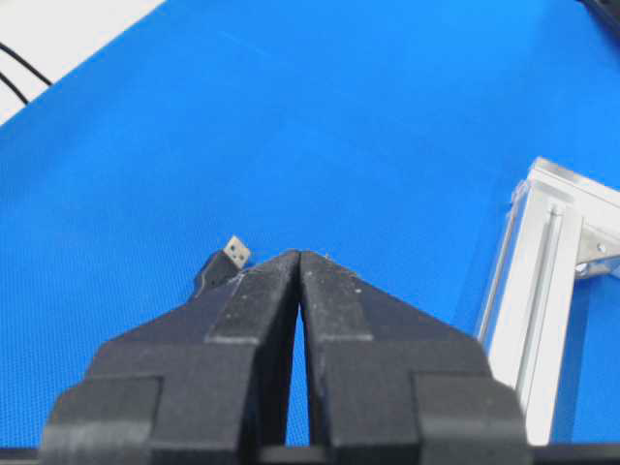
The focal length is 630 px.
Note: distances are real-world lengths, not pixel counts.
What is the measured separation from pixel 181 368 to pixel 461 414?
3.3 cm

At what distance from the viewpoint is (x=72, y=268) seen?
0.254 m

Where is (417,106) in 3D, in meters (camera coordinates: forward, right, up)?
(0.371, 0.065, 0.080)

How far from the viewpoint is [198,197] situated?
0.292 m

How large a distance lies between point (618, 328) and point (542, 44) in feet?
0.766

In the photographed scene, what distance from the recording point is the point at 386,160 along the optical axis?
0.336 metres

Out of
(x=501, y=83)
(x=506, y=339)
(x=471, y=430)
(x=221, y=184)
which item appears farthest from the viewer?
(x=501, y=83)

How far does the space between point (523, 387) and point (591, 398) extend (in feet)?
0.152

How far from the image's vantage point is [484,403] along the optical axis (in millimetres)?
70

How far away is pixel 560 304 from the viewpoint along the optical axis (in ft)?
0.904

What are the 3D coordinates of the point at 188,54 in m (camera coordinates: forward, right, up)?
(0.357, -0.067, 0.106)

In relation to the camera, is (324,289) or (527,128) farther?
(527,128)

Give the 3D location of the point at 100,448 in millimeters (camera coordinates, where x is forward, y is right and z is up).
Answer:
(64, -21, -21)

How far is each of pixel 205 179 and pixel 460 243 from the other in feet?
0.418

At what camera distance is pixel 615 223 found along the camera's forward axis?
1.021ft

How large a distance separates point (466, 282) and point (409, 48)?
183mm

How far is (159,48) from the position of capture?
355 millimetres

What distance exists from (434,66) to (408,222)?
0.458 feet

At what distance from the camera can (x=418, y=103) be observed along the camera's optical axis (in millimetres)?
374

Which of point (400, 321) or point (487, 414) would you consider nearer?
point (487, 414)

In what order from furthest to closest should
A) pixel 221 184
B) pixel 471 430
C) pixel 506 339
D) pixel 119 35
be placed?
pixel 119 35 > pixel 221 184 > pixel 506 339 > pixel 471 430

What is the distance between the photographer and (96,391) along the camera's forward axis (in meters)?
0.071

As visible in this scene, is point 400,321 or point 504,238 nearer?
point 400,321
